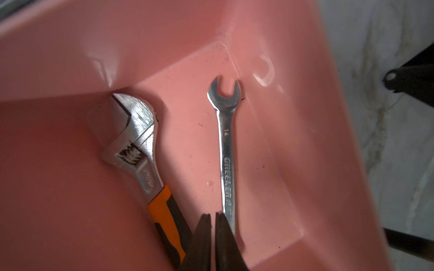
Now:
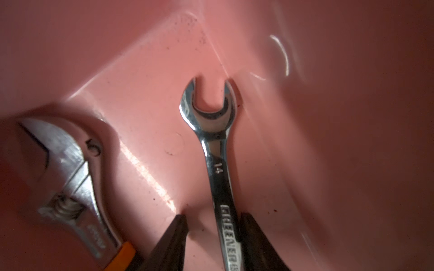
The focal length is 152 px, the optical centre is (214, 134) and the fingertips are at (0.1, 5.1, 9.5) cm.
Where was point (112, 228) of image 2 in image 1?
[158, 174]
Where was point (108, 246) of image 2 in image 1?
[155, 185]
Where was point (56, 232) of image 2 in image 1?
[121, 173]
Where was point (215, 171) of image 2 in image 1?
[223, 134]
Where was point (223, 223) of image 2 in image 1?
[224, 170]
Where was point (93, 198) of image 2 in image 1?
[151, 150]
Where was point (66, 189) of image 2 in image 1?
[136, 141]
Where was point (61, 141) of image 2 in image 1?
[140, 108]
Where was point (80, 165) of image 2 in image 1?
[150, 125]
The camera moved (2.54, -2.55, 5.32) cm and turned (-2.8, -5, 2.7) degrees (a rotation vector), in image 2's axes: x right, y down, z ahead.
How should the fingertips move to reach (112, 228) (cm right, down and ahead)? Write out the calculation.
Match in image 1: (158, 174)
Lens distortion: small
Without the rotation = (158, 174) rotated by (2.8, 5, -2.7) degrees = (175, 167)
Disparity in x = 175 − 112 = 63 px
Pixels from centre = 175 − 214 = -39 px
Depth = (focal length × move right − pixels from centre × move ahead) / disparity = (152 × 2.54 − (-39) × 5.32) / 63 = (386.08 − (-207.48)) / 63 = 593.56 / 63 = 9.4 cm
Right of the camera ≈ -6.3 cm
Down from the camera ≈ 5.4 cm
From the fingertips = (right, down, depth) − fingertips = (-6.3, 5.4, 9.4) − (0.1, 5.1, 9.5) = (-6.4, 0.3, -0.1) cm
Between the fingers? no
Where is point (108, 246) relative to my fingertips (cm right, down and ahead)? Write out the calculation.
Match in image 1: (155, 185)
Lens distortion: small
Without the rotation = (155, 185) rotated by (2.8, 5, -2.7) degrees = (173, 178)
Disparity in y = 178 − 246 = -68 px
Pixels from centre = 178 − 134 = 44 px
Depth = (focal length × move down − pixels from centre × move ahead) / disparity = (152 × (-2.55) − 44 × 5.32) / (-68) = (-387.6 − 234.08) / (-68) = -621.68 / (-68) = 9.1 cm
Right of the camera ≈ -6.4 cm
Down from the camera ≈ 6.3 cm
From the fingertips = (right, down, depth) − fingertips = (-6.4, 6.3, 9.1) − (0.1, 5.1, 9.5) = (-6.5, 1.2, -0.4) cm
Between the fingers? no
